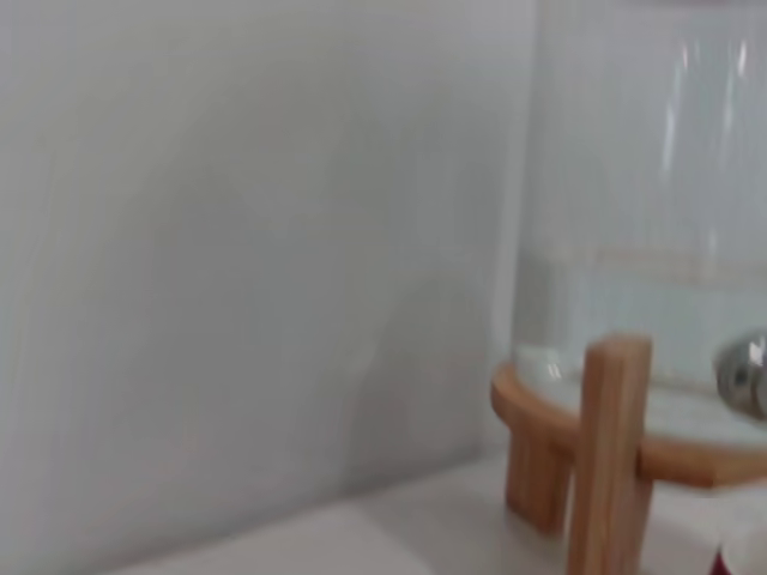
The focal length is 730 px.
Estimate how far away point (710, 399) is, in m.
0.277
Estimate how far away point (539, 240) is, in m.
0.320
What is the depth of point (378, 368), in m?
0.439
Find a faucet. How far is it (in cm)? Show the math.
Pixel: (749, 375)
Edges: (740, 337), (740, 412)
Size in pixels = 412 - 337 = 75 px
Physical size ≈ 2.7 cm
Depth = focal length * physical size / size in pixels = 730 * 2.7 / 75 = 26.3 cm
